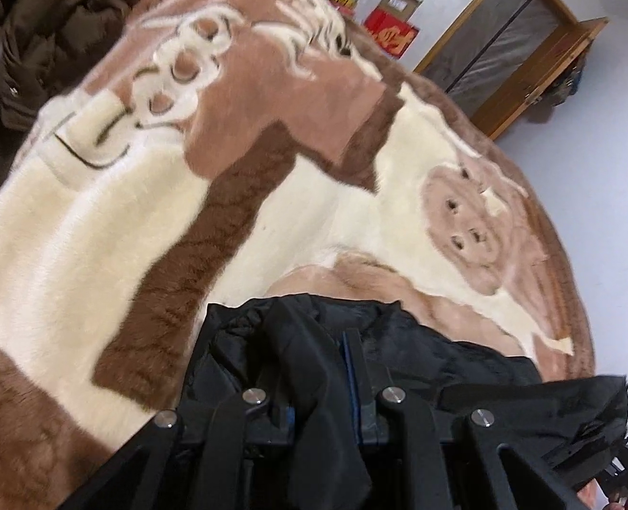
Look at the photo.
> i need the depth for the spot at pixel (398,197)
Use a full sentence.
Looking through the camera, the spot at pixel (398,197) is about 0.442 m away.
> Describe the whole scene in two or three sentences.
A soft blanket patterned in brown, tan and cream with cartoon animal figures fills most of the view, with black fabric lying on it near the black gripper at the bottom. A dark brown, puffy item sits in the upper left corner. In the background at the top are a red box, a wood-framed panel and a pale wall.
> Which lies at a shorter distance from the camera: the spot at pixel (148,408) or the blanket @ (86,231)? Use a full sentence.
Depth-wise, of the spot at pixel (148,408) and the blanket @ (86,231), the nearer is the spot at pixel (148,408).
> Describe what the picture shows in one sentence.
A black gripper is at a piece of black fabric lying on a plush brown and cream blanket with cartoon animal designs.
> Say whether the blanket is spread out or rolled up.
Spread out
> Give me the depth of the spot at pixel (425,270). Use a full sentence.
Relative to the camera, the spot at pixel (425,270) sits at a depth of 0.388 m.
